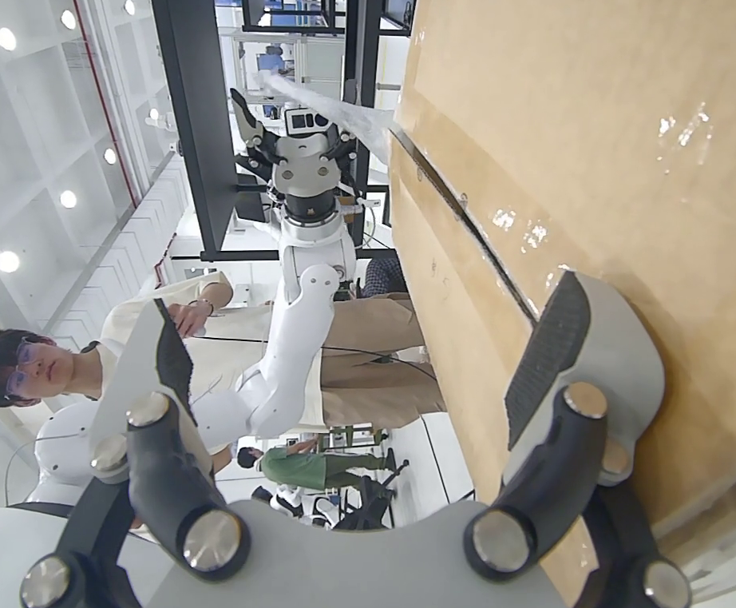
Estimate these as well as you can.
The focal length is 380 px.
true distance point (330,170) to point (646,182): 0.361 m.
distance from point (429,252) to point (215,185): 0.706 m.
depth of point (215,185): 0.811 m.
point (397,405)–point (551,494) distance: 0.874 m.
